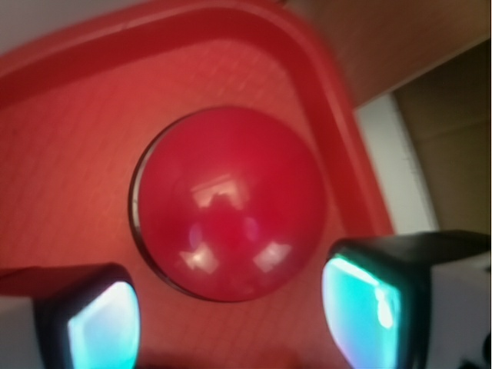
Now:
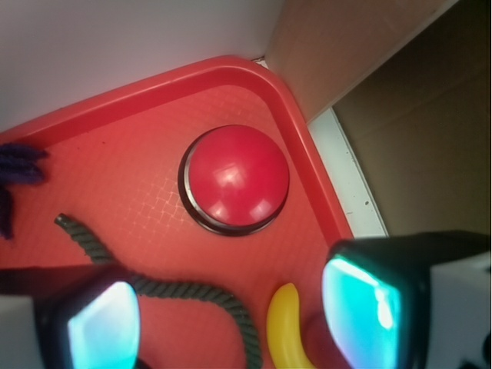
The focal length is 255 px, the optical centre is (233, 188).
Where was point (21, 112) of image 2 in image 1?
out of view
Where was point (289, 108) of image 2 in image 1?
[328, 82]
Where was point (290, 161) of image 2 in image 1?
[322, 170]
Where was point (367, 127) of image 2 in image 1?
[449, 123]
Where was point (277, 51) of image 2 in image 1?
out of view
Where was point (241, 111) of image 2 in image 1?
[244, 85]
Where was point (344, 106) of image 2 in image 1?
[408, 86]
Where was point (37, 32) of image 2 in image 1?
out of view
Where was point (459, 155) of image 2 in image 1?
out of view
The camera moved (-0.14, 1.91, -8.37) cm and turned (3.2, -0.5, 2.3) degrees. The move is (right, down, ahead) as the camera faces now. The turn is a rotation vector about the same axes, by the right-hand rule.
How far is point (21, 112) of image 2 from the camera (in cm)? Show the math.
Match in image 1: out of view, so can't triangulate
Depth by eye ≈ 17.0 cm
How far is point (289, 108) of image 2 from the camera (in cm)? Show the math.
Match in image 1: (328, 82)
Lens distortion: small
Without the rotation = (328, 82) rotated by (-3.2, 0.5, -2.3) degrees = (324, 94)
Shift in x = 324 - 289 = 35 px
Pixels from centre = 324 - 233 = 91 px
Depth = (focal length · move right - pixels from centre · move ahead) / shift = (255 · (-0.14) - 91 · (-8.37)) / 35 = (-35.7 - (-761.67)) / 35 = 725.97 / 35 = 20.7 cm
